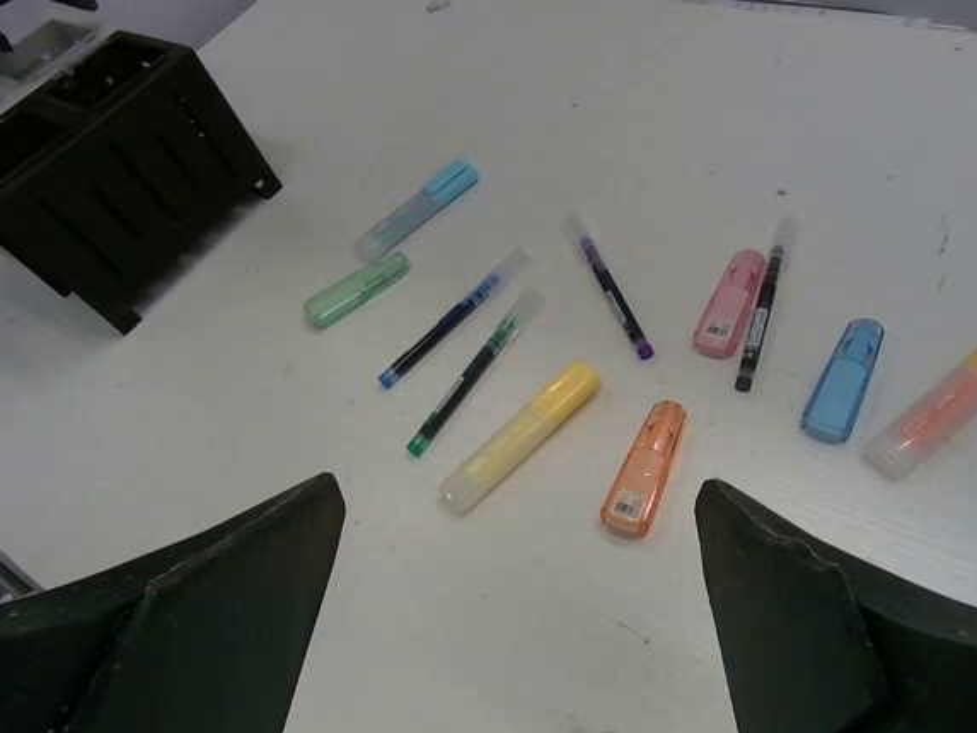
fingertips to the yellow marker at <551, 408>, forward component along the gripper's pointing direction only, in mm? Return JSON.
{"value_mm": 176}
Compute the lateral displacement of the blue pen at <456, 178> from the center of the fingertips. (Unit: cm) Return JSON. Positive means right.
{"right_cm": -6.9}
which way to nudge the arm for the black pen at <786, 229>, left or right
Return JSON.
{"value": "right"}
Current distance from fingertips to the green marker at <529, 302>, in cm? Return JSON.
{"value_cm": 33.3}
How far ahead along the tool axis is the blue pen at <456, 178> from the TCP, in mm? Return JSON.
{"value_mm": 406}
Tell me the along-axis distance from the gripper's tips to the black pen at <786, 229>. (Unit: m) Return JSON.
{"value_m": 0.309}
